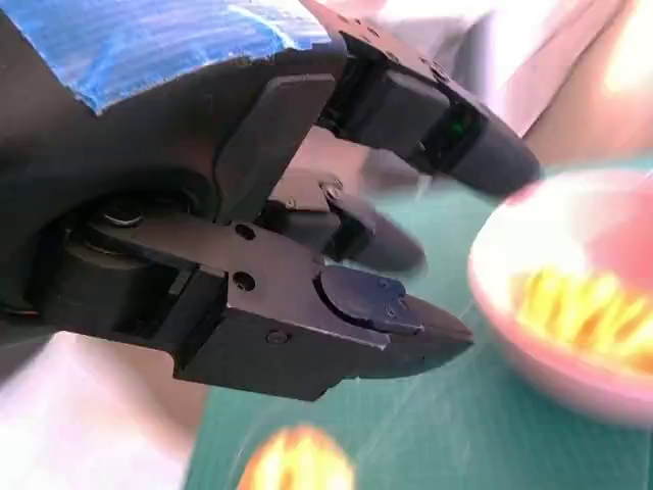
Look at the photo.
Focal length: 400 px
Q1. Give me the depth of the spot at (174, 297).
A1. It's 6.6 cm away.

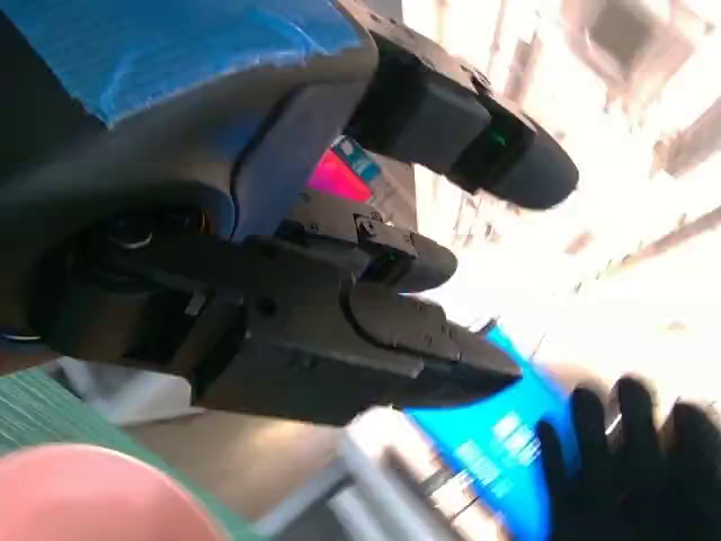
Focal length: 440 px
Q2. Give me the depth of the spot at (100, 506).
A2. It's 26.8 cm away.

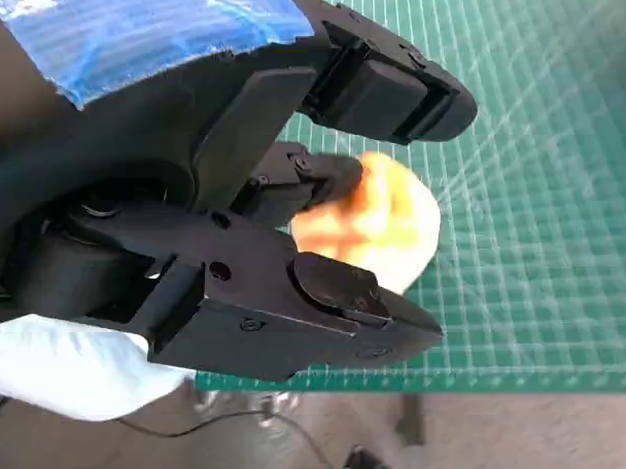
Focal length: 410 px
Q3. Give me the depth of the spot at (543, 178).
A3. It's 21.7 cm away.

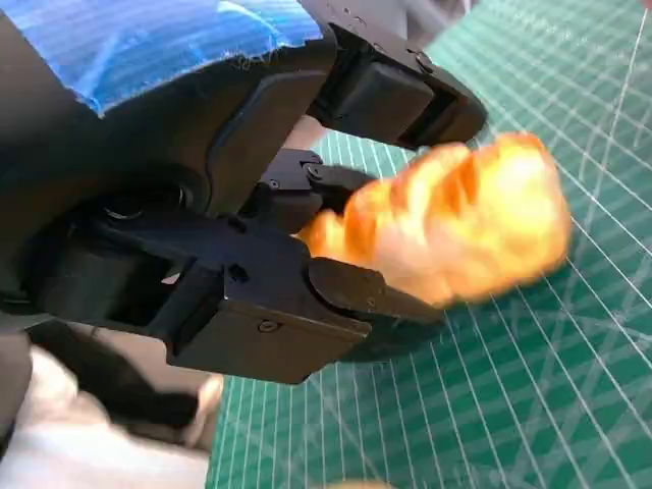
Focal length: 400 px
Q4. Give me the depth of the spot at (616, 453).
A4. It's 10.1 cm away.

